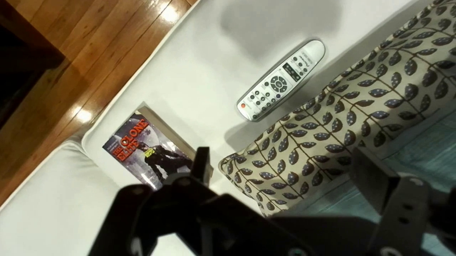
Query: Reading the objects left to right like words in a sentence, does the book come before or after the remote?
Result: before
Query: If the two objects switched spots, which would shift left in the camera's view, the remote or the book?
Result: the remote
Query: Pulling the patterned pillow seen at 392,90 toward the side edge of the photo it's closest to: right or left?
Result: right
Query: Trimming the image from the bottom edge upward, which of the remote or the book stays visible longer?
Result: the remote
